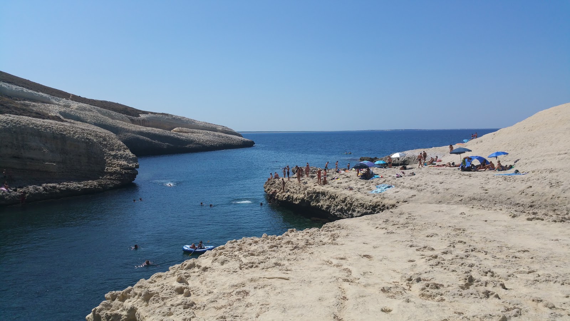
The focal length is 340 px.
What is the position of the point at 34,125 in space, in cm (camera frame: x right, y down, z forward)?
(-2818, -399, 3812)

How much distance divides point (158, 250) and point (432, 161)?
28908 millimetres

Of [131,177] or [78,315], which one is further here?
[131,177]

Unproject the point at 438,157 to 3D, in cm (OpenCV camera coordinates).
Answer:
(1860, -32, 4122)

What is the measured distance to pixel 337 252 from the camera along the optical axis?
1278 centimetres

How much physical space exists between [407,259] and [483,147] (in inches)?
1244

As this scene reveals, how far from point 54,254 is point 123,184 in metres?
23.1

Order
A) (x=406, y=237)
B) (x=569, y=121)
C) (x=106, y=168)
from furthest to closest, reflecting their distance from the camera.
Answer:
1. (x=106, y=168)
2. (x=569, y=121)
3. (x=406, y=237)

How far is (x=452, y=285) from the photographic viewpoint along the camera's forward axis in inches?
363

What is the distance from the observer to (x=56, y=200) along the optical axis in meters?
34.0

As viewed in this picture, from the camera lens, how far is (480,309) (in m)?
7.80

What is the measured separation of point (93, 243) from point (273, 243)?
45.7 ft

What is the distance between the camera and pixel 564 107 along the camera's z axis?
3722 centimetres

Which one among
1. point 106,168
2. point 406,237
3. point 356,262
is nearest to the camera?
point 356,262

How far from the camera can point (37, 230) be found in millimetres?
24219

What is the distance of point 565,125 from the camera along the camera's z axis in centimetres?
3164

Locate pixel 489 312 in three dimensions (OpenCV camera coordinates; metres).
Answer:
(4.58, 3.42, 7.61)

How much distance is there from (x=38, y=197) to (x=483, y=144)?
4720cm

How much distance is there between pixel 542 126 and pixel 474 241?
29.5 m

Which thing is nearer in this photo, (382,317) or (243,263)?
(382,317)

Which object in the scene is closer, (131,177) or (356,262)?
(356,262)

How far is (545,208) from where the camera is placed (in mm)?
16797

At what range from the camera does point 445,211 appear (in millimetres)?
18281
